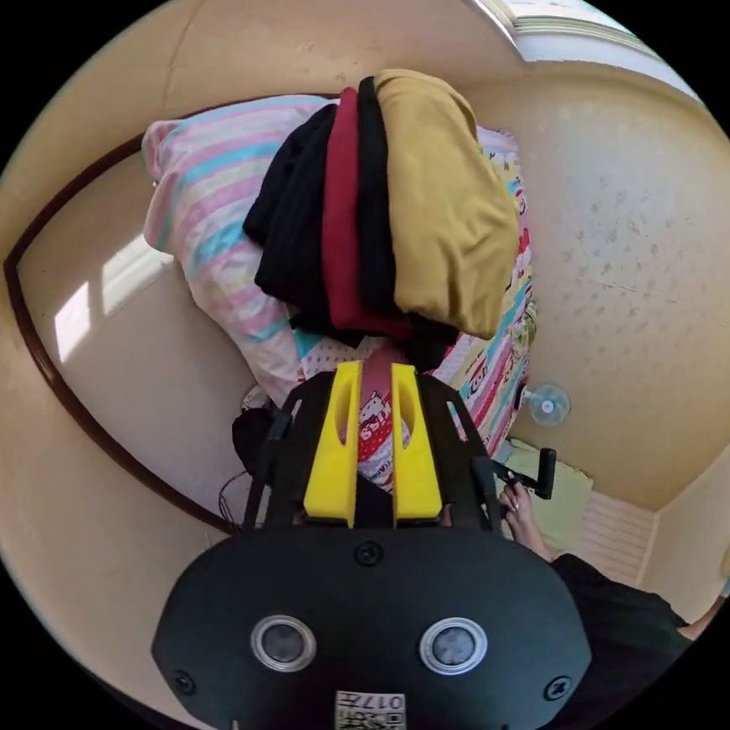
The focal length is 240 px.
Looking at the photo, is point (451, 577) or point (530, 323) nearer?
point (451, 577)

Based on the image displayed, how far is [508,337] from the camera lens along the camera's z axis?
3.621 feet

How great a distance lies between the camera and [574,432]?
1502 mm

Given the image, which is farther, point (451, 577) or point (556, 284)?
point (556, 284)

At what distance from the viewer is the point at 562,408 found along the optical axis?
1270 millimetres

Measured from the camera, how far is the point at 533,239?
1046mm

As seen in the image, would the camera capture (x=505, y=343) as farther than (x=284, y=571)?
Yes

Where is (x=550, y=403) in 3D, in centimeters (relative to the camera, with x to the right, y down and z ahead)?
(131.6, 26.6, 134.0)

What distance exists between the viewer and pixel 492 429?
120.6 centimetres

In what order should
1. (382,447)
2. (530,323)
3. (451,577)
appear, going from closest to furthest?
(451,577)
(382,447)
(530,323)

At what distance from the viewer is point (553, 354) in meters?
1.357

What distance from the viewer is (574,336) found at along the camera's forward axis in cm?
117.2

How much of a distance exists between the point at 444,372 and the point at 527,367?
1419 millimetres

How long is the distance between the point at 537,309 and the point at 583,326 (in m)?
0.338

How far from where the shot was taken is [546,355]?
4.623 ft

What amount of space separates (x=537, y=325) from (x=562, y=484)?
1.641m

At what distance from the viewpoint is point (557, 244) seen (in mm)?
960

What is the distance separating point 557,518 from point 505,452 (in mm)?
878

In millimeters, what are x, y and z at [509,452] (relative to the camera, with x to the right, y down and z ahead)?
(1487, 904, 2048)

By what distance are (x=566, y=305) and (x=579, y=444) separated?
1353 millimetres

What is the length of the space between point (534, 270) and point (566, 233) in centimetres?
31.9

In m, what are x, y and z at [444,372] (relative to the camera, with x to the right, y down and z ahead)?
(0.223, 0.020, 0.638)

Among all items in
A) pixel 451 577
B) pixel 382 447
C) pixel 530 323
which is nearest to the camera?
pixel 451 577
